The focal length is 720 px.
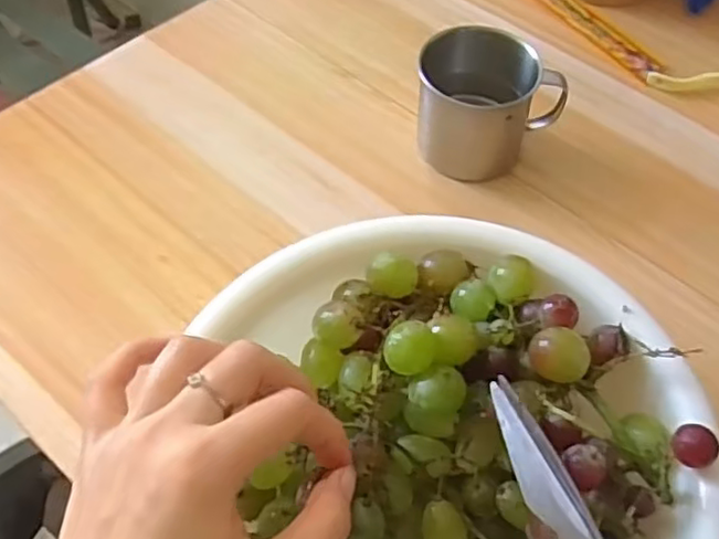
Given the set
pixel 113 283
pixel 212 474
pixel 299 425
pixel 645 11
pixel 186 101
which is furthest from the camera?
pixel 645 11

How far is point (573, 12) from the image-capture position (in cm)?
55.1

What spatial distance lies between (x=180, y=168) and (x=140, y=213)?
40 millimetres

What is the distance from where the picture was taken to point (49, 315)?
0.406m

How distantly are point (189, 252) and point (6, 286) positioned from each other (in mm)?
97

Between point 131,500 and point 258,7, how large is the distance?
0.422m

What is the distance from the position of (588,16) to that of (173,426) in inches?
18.24

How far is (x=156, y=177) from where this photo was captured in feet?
1.498

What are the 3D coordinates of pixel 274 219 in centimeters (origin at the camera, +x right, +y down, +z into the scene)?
(-5.0, -3.1, 44.0)

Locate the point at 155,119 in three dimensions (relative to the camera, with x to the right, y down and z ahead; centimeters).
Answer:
(-13.3, -9.9, 48.8)

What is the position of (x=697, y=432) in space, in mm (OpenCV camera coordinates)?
(133, 64, 271)

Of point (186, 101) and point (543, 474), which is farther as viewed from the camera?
point (186, 101)

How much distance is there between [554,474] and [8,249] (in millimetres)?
333

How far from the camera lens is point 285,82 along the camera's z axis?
51.3 cm

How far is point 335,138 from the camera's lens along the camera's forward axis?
0.484 meters

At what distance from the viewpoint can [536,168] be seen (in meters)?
0.462

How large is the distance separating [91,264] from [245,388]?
20.1cm

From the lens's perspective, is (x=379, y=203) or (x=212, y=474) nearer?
(x=212, y=474)

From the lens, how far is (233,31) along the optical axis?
539 mm

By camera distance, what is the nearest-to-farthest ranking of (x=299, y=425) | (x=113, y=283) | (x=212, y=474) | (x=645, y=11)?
(x=212, y=474) → (x=299, y=425) → (x=113, y=283) → (x=645, y=11)

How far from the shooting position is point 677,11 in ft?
1.826

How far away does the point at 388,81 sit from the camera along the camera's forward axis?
1.670 ft
